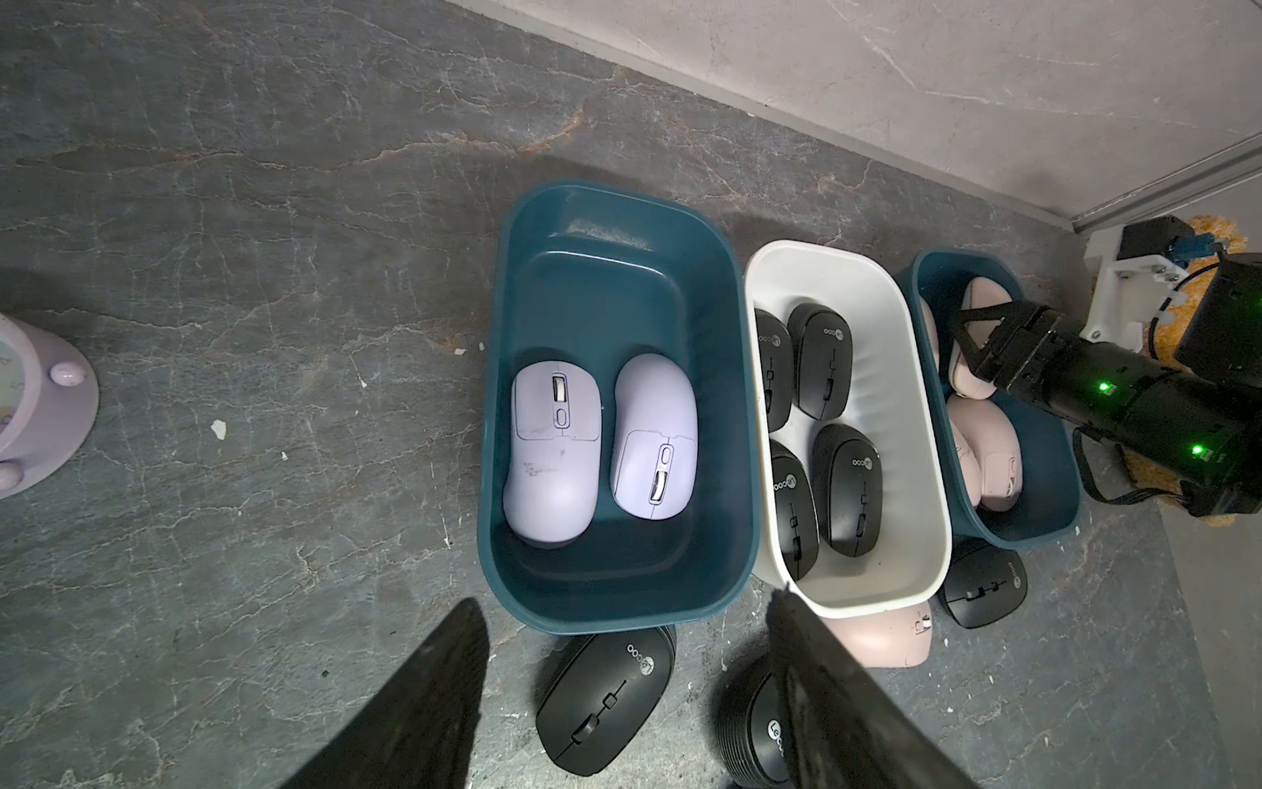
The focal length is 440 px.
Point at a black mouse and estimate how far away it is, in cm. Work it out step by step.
Location: (611, 680)
Opposite edges: (560, 669), (649, 714)
Size in the image = sqrt((649 - 560)**2 + (714 - 669)**2) = 100 px
Real size ~ 5.9 cm
Distance = focal length * real size / size in the image = 440 * 5.9 / 100 = 26.0 cm
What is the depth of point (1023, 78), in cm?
46.1
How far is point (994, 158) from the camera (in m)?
0.556
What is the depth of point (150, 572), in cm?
22.0
